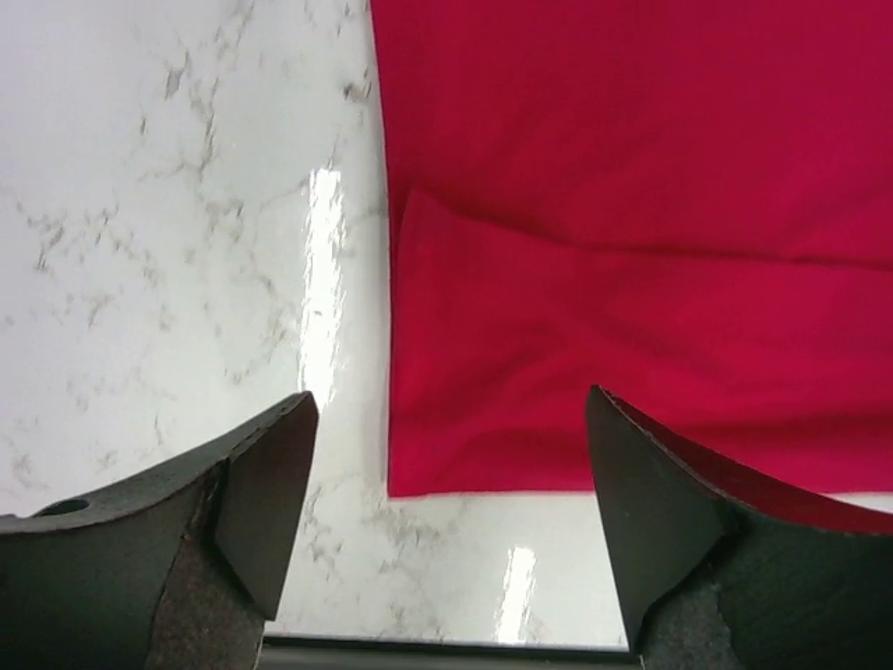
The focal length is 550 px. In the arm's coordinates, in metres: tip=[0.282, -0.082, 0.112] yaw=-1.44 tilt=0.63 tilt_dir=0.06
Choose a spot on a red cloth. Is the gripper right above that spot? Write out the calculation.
Red cloth: at (656, 217)
Going straight down, the gripper lands at: (438, 325)
Offset right in the image ≈ 0.096 m
Offset up in the image ≈ 0.047 m
Image right, in the arm's axes = (cos(yaw), sin(yaw)) = (cos(-1.44), sin(-1.44)) = (0.130, -0.991)
Image up, in the arm's axes = (-sin(yaw), cos(yaw)) = (0.991, 0.130)
Move = offset right × image right + offset up × image up = 0.096 × (0.130, -0.991) + 0.047 × (0.991, 0.130) = (0.059, -0.089) m
New position = tip + move = (0.282, -0.082) + (0.059, -0.089) = (0.341, -0.171) m
Length of the move = √(0.059² + (-0.089)²) = 0.107 m
Lined up (within 0.02 m)? 0.107 ≥ 0.02, so no
